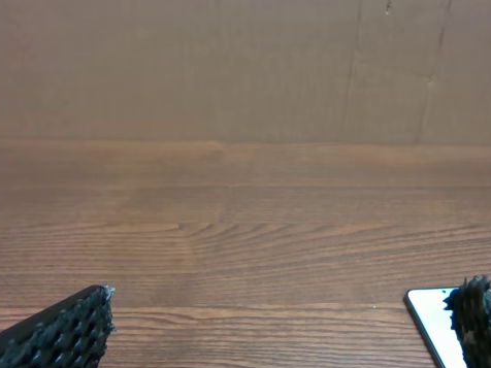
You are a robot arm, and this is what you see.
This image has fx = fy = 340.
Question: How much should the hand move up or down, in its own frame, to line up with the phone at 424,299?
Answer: It's 0.154 m down in the gripper's frame.

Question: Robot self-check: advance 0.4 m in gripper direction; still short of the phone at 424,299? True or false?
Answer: false

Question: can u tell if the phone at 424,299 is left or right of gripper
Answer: Right for the phone at 424,299.

